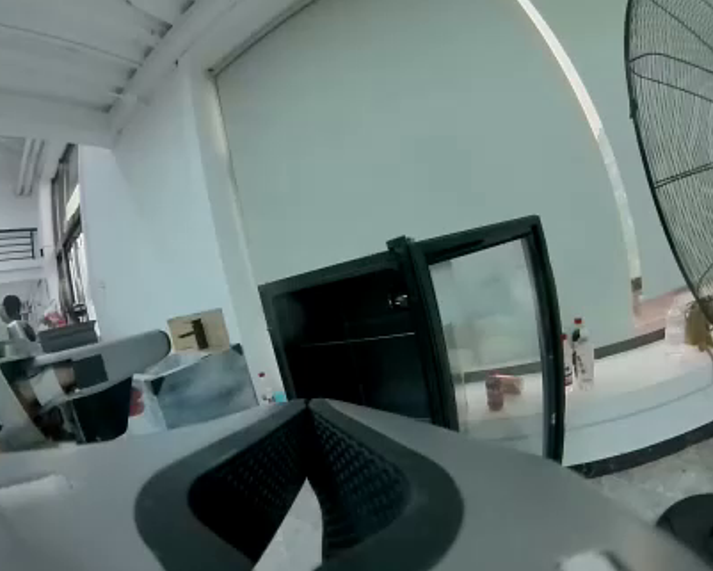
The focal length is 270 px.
Query: Report the depth value at the spot at 267,358. Give it in feet.
Result: 4.3 ft.
Query: Measure how far the spot at 267,358 and the spot at 239,168 are from each other. Give it in feet.
Result: 3.4 ft.
Query: Which one's nearer, the spot at 493,340 or the spot at 112,303?
Result: The spot at 493,340.
Query: How far is the spot at 239,168 from where the picture was taken (feet)?
Result: 4.2 ft.
Query: What's the 3D distance the spot at 493,340 to the spot at 93,169 (feet)?
Result: 11.0 ft.
